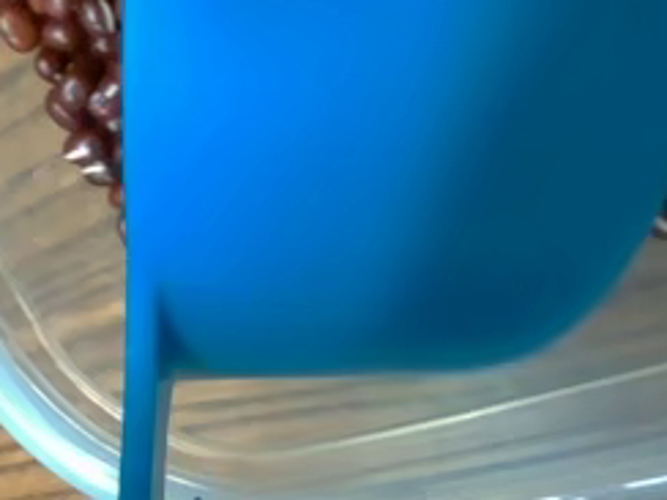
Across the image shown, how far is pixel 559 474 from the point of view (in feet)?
0.620

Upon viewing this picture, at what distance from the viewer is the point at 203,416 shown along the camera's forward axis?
0.650 feet

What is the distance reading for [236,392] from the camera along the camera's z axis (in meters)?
0.194

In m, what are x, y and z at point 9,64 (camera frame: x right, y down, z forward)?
(-0.066, -0.038, 0.173)

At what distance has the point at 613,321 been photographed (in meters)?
0.175

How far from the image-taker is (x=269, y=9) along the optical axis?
86mm

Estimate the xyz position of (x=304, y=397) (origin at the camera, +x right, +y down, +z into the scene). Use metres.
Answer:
(-0.007, 0.032, 0.192)

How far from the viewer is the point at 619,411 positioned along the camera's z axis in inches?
7.15

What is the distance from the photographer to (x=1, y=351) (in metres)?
0.113

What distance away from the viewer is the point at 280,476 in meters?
0.200

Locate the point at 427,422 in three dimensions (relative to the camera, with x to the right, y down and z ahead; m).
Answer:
(0.018, 0.035, 0.190)

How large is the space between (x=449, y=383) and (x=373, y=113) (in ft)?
0.346

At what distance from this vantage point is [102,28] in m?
0.120
